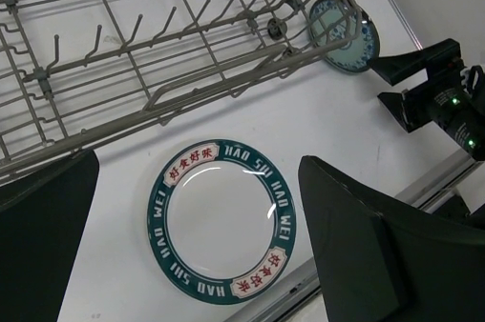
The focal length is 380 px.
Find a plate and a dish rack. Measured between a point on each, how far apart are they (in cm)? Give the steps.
Plate: at (222, 212), depth ≈ 48.3 cm
Dish rack: at (78, 15), depth ≈ 48.7 cm
Offset in the image plane ≈ 31.8 cm
Depth offset = 48.7 − 48.3 = 0.4 cm
Distance = √(offset in the image plane² + depth offset²) = √(31.8² + 0.4²) = 31.8 cm
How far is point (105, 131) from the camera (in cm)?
32.4
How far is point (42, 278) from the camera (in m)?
0.104
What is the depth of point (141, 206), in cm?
45.5
